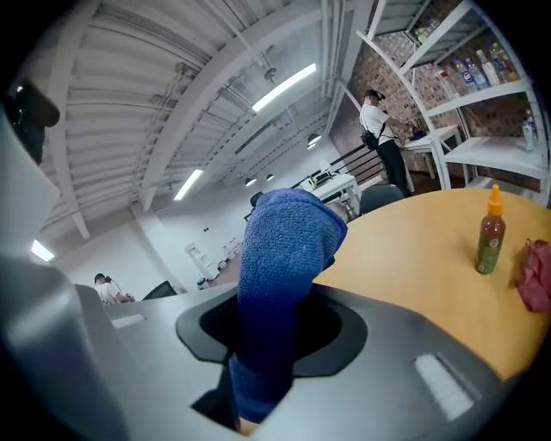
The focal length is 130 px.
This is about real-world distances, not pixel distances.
(1) How far off is pixel column 170, row 183 from pixel column 341, row 114?
Solution: Looks like 5.31 meters.
(2) How far off is pixel column 185, row 147 from pixel column 281, row 169?
Solution: Looks like 4.03 meters.
(3) How far off is pixel column 219, row 197 from pixel column 231, row 194?
Solution: Looks like 0.71 meters.
(4) Checking: how far is pixel column 341, row 114 from my camera right now?
Solution: The camera is 3.29 meters from pixel column 341, row 114.
(5) Depth-wise, which is further back, pixel column 219, row 197 or pixel column 170, row 183?
Solution: Pixel column 219, row 197 is further away.
(6) Which one is farther, camera-wise: pixel column 281, row 169 or pixel column 172, row 251?
Solution: Pixel column 281, row 169, by depth.
(7) Is pixel column 231, row 194 nearer the camera than pixel column 185, row 147 is?
Solution: no
